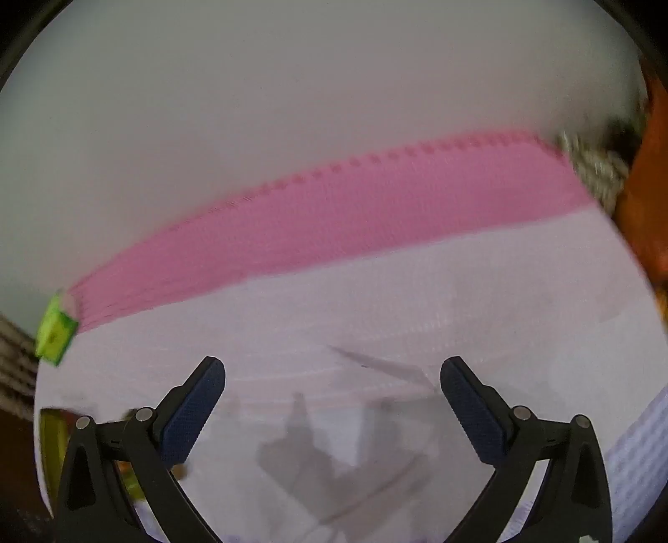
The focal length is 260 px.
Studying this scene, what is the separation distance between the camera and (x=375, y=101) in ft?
0.830

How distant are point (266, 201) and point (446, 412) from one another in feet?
0.945

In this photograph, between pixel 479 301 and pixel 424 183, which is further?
pixel 424 183

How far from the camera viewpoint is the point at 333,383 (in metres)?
0.165

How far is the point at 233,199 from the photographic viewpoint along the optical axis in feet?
1.047

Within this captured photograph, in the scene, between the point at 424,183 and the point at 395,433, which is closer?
the point at 395,433

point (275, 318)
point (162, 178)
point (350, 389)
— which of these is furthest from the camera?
point (162, 178)

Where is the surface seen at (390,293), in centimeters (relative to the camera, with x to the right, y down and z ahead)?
(4.5, 0.7, 19.6)

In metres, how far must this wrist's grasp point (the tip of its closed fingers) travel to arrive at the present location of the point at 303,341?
0.062

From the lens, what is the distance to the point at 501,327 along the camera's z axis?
0.537 feet

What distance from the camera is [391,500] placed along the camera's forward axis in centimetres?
11.3

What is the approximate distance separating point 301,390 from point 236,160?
0.932 feet

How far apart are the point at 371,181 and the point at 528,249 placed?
0.186m

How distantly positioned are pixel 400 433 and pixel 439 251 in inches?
5.93

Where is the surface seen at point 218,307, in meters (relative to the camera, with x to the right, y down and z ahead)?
(-0.105, 0.021, 0.221)

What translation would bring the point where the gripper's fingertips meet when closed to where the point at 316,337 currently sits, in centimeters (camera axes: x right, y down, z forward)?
(-1.3, 0.2, 5.7)

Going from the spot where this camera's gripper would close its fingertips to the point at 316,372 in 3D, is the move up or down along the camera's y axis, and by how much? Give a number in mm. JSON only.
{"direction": "down", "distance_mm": 25}

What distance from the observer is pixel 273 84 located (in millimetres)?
220

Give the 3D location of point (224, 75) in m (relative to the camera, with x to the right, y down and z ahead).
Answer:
(-0.121, -0.233, 0.198)

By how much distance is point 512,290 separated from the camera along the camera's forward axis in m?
0.178

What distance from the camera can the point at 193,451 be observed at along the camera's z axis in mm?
148

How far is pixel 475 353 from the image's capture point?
15.8 cm

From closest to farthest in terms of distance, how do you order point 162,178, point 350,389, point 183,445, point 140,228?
point 183,445, point 350,389, point 162,178, point 140,228

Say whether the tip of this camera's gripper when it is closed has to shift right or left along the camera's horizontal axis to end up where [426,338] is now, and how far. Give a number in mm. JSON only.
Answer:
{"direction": "right", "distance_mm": 65}

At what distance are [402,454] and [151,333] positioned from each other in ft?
0.848

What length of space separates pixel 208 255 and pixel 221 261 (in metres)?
0.026
